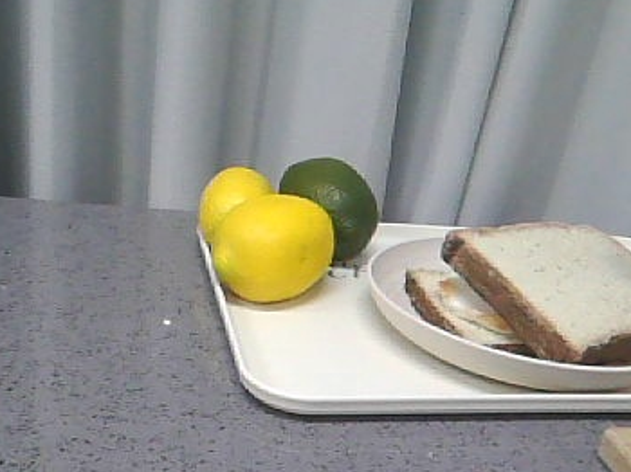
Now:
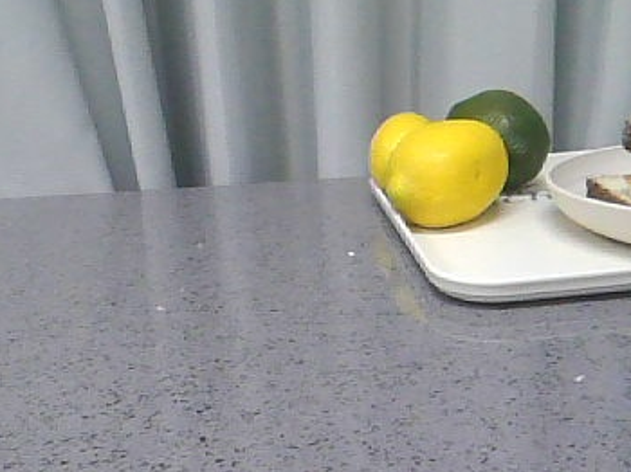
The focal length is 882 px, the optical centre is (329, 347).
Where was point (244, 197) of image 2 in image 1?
[62, 221]
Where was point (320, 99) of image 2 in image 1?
[157, 127]
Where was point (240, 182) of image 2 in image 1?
[61, 199]
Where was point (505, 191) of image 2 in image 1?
[331, 264]
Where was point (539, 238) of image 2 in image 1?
[354, 335]
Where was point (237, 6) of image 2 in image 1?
[78, 16]
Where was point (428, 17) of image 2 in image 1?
[278, 61]
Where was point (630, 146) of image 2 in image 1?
[447, 259]
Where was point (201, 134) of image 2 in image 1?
[24, 139]
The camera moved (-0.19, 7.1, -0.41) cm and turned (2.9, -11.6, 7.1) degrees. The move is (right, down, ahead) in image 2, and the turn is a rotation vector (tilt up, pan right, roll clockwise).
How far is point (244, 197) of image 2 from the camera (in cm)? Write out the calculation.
Same point in image 1: (62, 221)
Lens distortion: small
Without the rotation = (62, 221) rotated by (-2.9, 11.6, -7.1) degrees = (238, 292)
Parallax in y = 292 − 197 = 95 px
Pixels from centre = 292 − 347 = -55 px
Depth = (focal length × move down − pixels from centre × move ahead) / parallax = (882 × 7.1 − (-55) × (-0.41)) / 95 = (6262.2 − 22.55) / 95 = 6239.65 / 95 = 65.7 cm
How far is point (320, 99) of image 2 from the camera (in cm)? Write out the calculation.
Same point in image 1: (157, 127)
Lens distortion: small
Without the rotation = (157, 127) rotated by (-2.9, 11.6, -7.1) degrees = (316, 189)
Parallax in y = 189 − 99 = 90 px
Pixels from centre = 189 − 347 = -158 px
Depth = (focal length × move down − pixels from centre × move ahead) / parallax = (882 × 7.1 − (-158) × (-0.41)) / 90 = (6262.2 − 64.78) / 90 = 6197.42 / 90 = 68.9 cm
